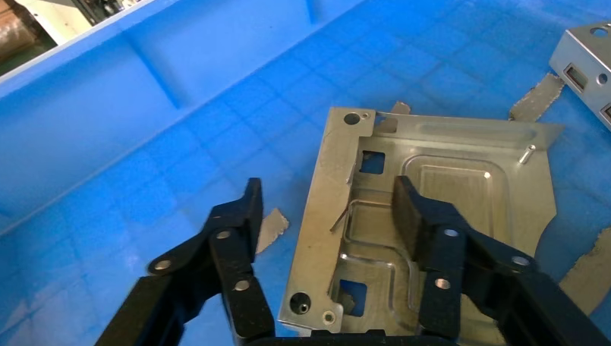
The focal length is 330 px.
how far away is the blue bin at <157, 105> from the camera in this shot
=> 212 mm
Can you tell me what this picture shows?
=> A black two-fingered gripper is reaching over a thin metal bracket-like part in a blue bin, with other metal pieces and torn strips of tape nearby.
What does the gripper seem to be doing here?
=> Picking up a metal part
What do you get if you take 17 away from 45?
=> Taking 17 away from 45 leaves 28.
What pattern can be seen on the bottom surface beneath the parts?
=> A grid of squares
